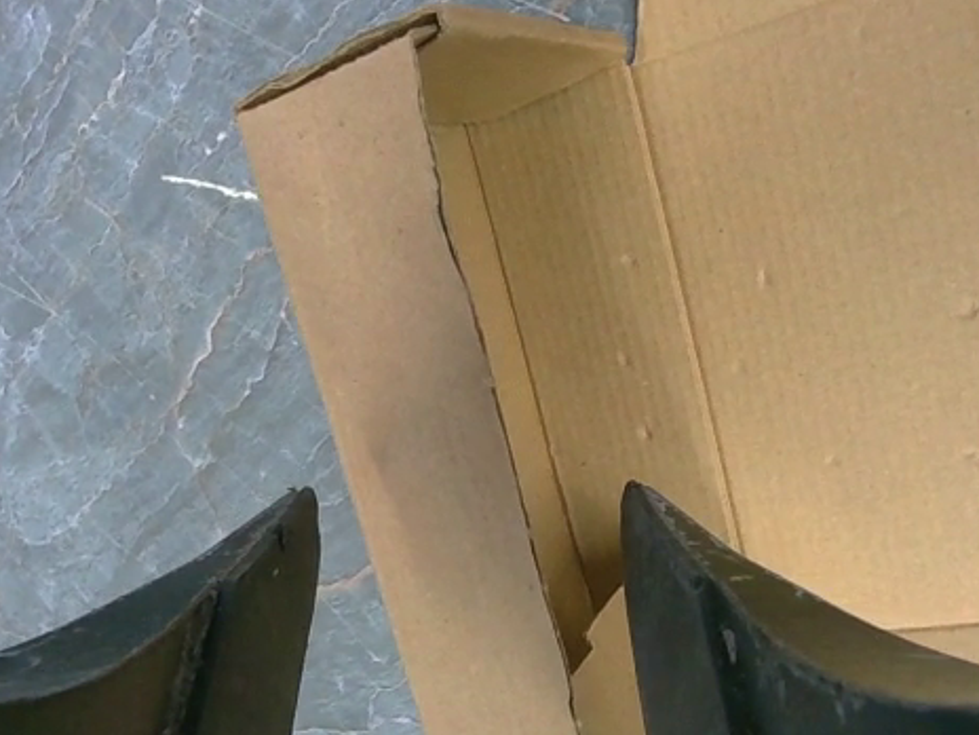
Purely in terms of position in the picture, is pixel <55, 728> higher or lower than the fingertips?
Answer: lower
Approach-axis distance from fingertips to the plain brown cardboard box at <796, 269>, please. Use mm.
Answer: 88 millimetres
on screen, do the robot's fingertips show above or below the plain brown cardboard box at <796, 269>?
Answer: below
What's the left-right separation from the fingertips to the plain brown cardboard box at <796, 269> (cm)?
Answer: 8.8 centimetres to the right
